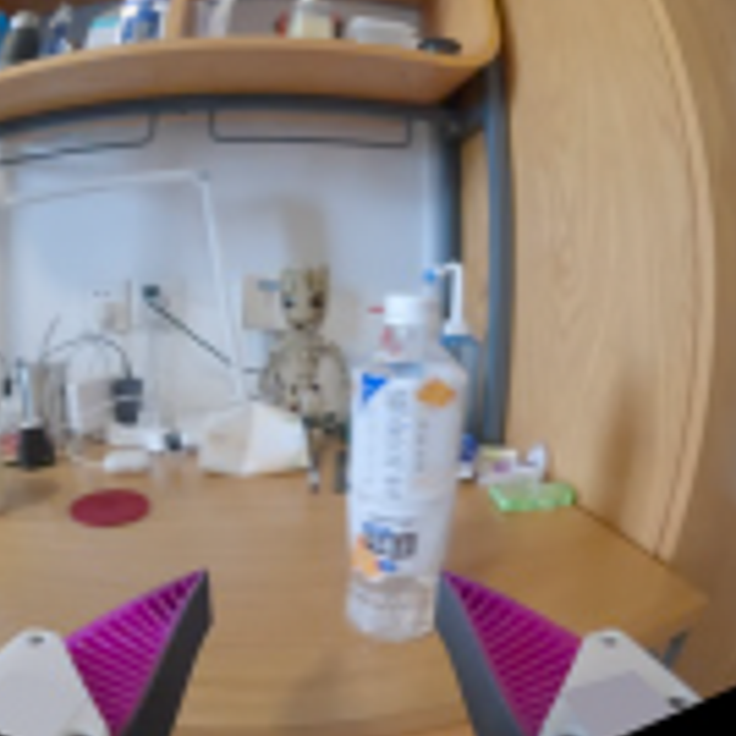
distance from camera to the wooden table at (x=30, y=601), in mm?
The depth is 247 millimetres.
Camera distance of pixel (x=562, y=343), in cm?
I'd say 50.8 centimetres.
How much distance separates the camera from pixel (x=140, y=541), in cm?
Depth: 36.5 centimetres.
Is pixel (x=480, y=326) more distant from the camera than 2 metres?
no
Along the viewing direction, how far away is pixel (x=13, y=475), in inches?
18.3 inches, roughly.
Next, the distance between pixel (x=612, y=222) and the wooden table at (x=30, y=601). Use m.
Close to 0.592 metres.
